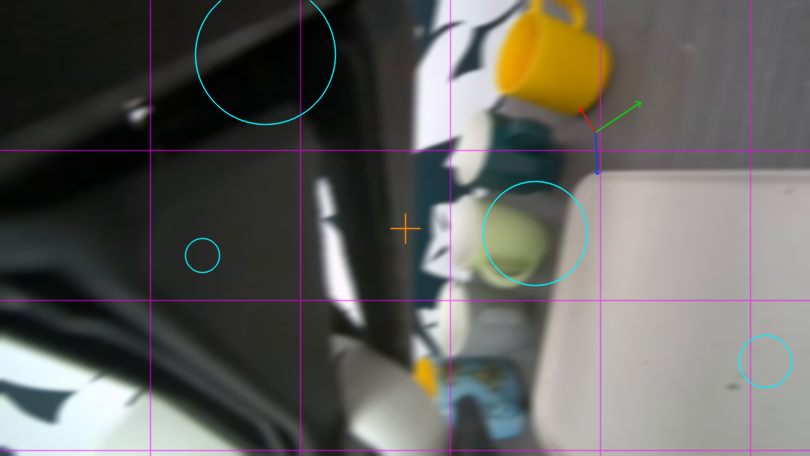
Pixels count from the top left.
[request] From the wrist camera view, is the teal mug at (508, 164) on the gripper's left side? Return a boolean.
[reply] false
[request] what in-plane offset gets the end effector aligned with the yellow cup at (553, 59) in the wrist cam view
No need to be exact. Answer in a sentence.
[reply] The lateral and vertical move bringing the gripper in line with the yellow cup at (553, 59) is 0.13 meters right and 0.05 meters up.
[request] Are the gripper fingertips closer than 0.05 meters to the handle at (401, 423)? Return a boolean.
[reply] true
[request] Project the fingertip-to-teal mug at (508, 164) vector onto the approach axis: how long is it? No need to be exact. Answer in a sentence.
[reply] Only counting the approach direction, the teal mug at (508, 164) is forward of the fingertip plane by 0.32 meters.
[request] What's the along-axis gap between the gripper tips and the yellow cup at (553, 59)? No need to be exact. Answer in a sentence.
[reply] Measured along the approach axis, the fingertips are short of the yellow cup at (553, 59) by 0.33 meters.
